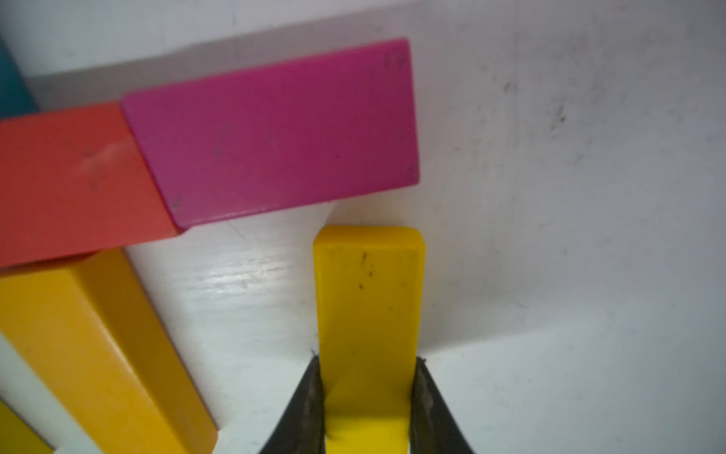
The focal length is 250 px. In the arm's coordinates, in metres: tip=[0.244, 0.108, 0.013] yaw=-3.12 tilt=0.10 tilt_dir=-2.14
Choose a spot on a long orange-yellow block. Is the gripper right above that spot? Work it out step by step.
Long orange-yellow block: at (99, 337)
Where the gripper would land: (362, 371)
Offset right in the picture ≈ -0.075 m
Offset up in the picture ≈ 0.028 m
Picture right, in the arm's axes = (cos(yaw), sin(yaw)) = (cos(-3.12), sin(-3.12)) = (-1.000, -0.022)
Picture up, in the arm's axes = (-sin(yaw), cos(yaw)) = (0.022, -1.000)
Move = offset right × picture right + offset up × picture up = -0.075 × (-1.000, -0.022) + 0.028 × (0.022, -1.000) = (0.076, -0.026) m
Goal = tip + move = (0.244, 0.108) + (0.076, -0.026) = (0.320, 0.082) m
Length of the move = √(0.076² + (-0.026)²) = 0.080 m
Lined up (within 0.02 m)? 0.080 ≥ 0.02, so no
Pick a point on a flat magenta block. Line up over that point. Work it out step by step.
Flat magenta block: at (275, 129)
Where the gripper would land: (362, 371)
Offset right in the picture ≈ -0.020 m
Offset up in the picture ≈ 0.079 m
Picture right, in the arm's axes = (cos(yaw), sin(yaw)) = (cos(-3.12), sin(-3.12)) = (-1.000, -0.022)
Picture up, in the arm's axes = (-sin(yaw), cos(yaw)) = (0.022, -1.000)
Move = offset right × picture right + offset up × picture up = -0.020 × (-1.000, -0.022) + 0.079 × (0.022, -1.000) = (0.022, -0.079) m
Goal = tip + move = (0.244, 0.108) + (0.022, -0.079) = (0.266, 0.029) m
Length of the move = √(0.022² + (-0.079)²) = 0.082 m
Lined up before moving (within 0.02 m)? 0.082 ≥ 0.02, so no
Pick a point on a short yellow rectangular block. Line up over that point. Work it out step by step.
Short yellow rectangular block: at (369, 290)
Where the gripper would land: (362, 371)
Offset right in the picture ≈ 0.001 m
Offset up in the picture ≈ 0.040 m
Picture right, in the arm's axes = (cos(yaw), sin(yaw)) = (cos(-3.12), sin(-3.12)) = (-1.000, -0.022)
Picture up, in the arm's axes = (-sin(yaw), cos(yaw)) = (0.022, -1.000)
Move = offset right × picture right + offset up × picture up = 0.001 × (-1.000, -0.022) + 0.040 × (0.022, -1.000) = (0.000, -0.040) m
Goal = tip + move = (0.244, 0.108) + (0.000, -0.040) = (0.244, 0.068) m
Length of the move = √(0.000² + (-0.040)²) = 0.040 m
Lined up before moving (within 0.02 m)? 0.040 ≥ 0.02, so no
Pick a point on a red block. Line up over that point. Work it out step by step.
Red block: at (70, 176)
Where the gripper would land: (362, 371)
Offset right in the picture ≈ -0.064 m
Offset up in the picture ≈ 0.070 m
Picture right, in the arm's axes = (cos(yaw), sin(yaw)) = (cos(-3.12), sin(-3.12)) = (-1.000, -0.022)
Picture up, in the arm's axes = (-sin(yaw), cos(yaw)) = (0.022, -1.000)
Move = offset right × picture right + offset up × picture up = -0.064 × (-1.000, -0.022) + 0.070 × (0.022, -1.000) = (0.066, -0.069) m
Goal = tip + move = (0.244, 0.108) + (0.066, -0.069) = (0.310, 0.039) m
Length of the move = √(0.066² + (-0.069)²) = 0.095 m
Lined up before moving (within 0.02 m)? 0.095 ≥ 0.02, so no
